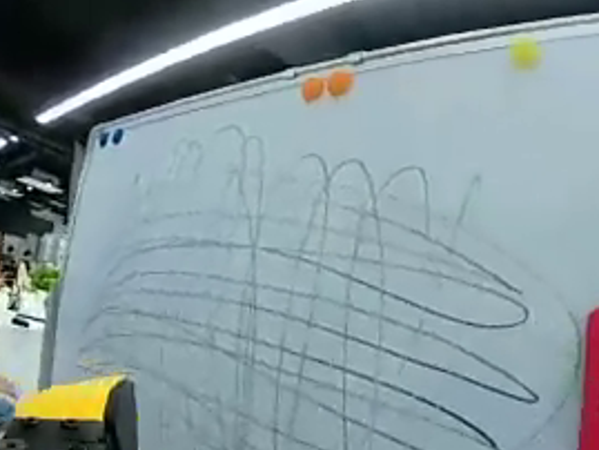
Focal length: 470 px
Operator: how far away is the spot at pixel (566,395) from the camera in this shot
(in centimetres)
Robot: ~27.7 cm
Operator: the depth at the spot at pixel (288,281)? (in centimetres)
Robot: ~44.9 cm
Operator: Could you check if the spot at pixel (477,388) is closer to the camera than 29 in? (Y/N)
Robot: Y
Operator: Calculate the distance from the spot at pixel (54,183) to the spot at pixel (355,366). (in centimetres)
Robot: ~541.5 cm
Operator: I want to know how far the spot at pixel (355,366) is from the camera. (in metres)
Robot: ~0.386 m
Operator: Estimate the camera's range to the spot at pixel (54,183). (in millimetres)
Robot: ~4923 mm
